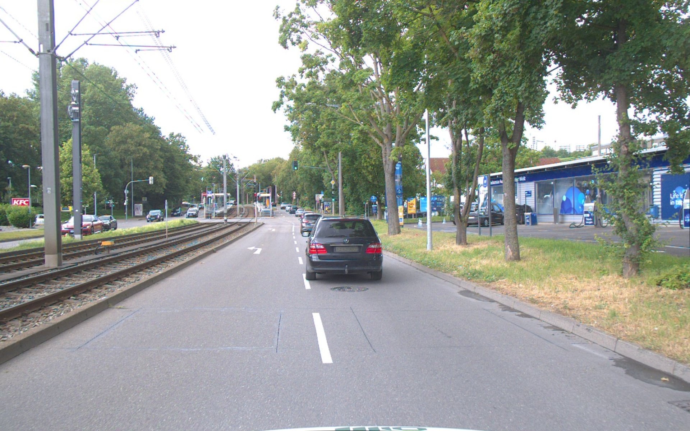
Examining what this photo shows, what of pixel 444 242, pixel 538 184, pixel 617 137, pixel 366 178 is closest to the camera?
pixel 617 137

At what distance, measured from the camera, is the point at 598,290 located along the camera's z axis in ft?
30.9

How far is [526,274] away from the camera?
458 inches

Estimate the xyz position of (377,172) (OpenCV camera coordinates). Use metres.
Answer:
(2.82, -3.95, 61.67)

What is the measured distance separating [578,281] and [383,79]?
8.28 m

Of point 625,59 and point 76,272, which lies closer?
point 625,59

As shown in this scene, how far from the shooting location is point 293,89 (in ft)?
108

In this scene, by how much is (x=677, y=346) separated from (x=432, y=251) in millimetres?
13017

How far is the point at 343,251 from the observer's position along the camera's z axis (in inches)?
487

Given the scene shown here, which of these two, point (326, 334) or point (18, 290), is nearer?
point (326, 334)

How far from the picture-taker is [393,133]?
33213 millimetres

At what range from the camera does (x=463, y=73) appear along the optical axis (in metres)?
13.6

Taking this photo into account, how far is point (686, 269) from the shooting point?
9007 millimetres

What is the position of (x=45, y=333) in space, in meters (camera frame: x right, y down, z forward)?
(-3.55, 1.35, 6.76)

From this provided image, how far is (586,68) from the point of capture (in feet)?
33.2

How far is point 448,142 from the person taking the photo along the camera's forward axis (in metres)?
20.1

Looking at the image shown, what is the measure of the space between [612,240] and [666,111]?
2.41 m

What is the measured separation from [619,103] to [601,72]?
2197 millimetres

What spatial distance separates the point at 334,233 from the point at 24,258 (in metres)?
12.7

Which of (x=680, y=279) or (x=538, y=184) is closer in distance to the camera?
(x=680, y=279)

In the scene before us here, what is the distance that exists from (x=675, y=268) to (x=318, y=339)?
5814 mm

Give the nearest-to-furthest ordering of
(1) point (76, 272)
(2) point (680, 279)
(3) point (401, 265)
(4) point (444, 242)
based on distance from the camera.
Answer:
(2) point (680, 279), (1) point (76, 272), (3) point (401, 265), (4) point (444, 242)

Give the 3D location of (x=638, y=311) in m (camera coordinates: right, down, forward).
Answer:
(3.77, 1.25, 7.61)
